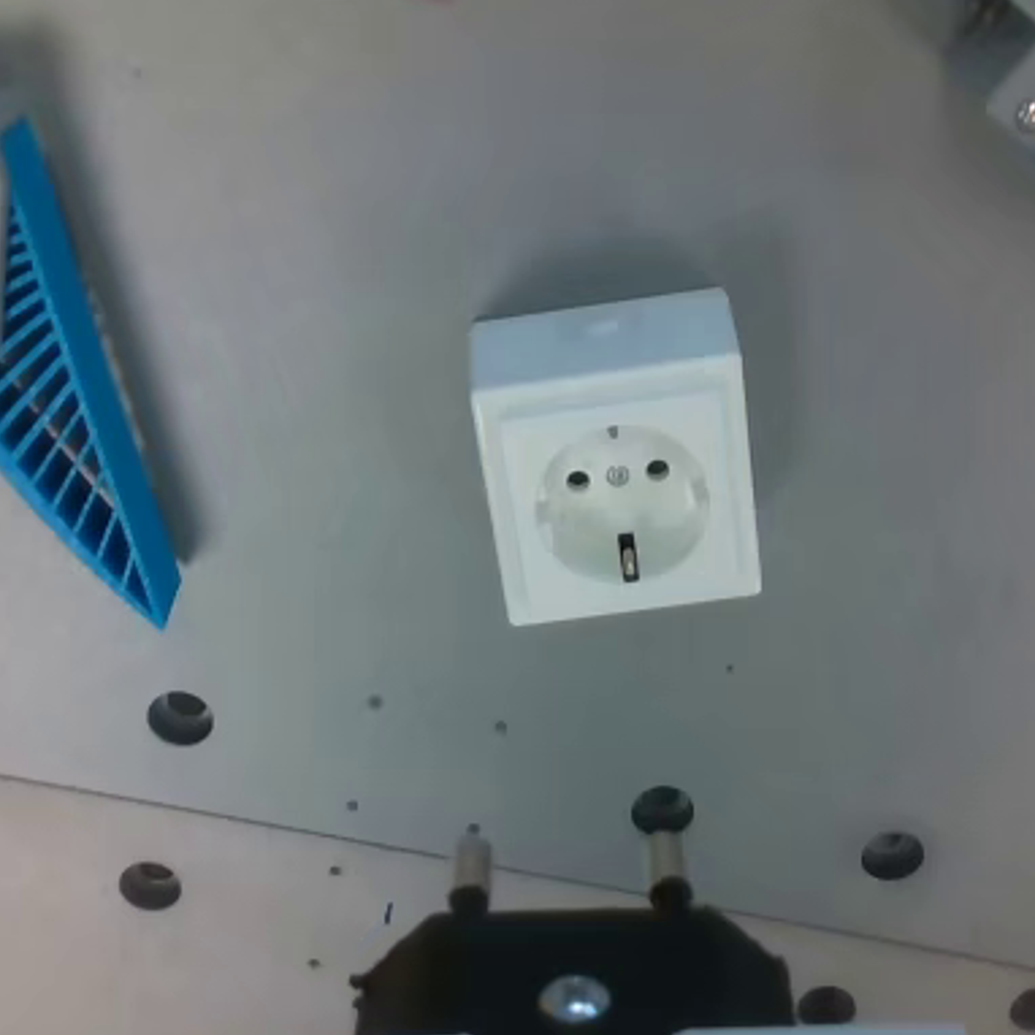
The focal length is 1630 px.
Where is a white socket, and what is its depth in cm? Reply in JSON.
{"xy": [605, 407], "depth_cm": 35.9}
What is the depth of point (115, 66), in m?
0.377
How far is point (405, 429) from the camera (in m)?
0.417
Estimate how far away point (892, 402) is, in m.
0.412
